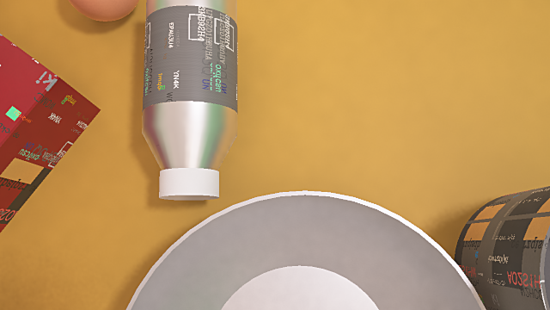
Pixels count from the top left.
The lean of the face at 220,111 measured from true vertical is 45 deg.
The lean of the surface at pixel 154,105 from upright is 53 deg.
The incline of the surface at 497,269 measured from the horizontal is 90 deg.
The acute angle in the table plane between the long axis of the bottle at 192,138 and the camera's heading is 4 deg.
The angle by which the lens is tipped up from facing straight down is 10 deg.
